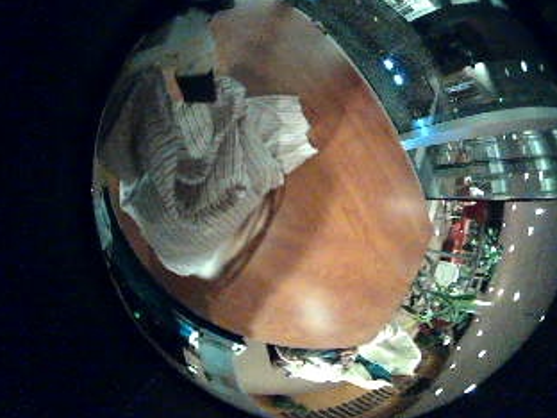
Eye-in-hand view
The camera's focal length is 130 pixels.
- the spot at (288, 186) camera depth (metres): 0.205
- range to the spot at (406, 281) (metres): 0.330
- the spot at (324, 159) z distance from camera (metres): 0.208
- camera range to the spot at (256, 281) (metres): 0.216
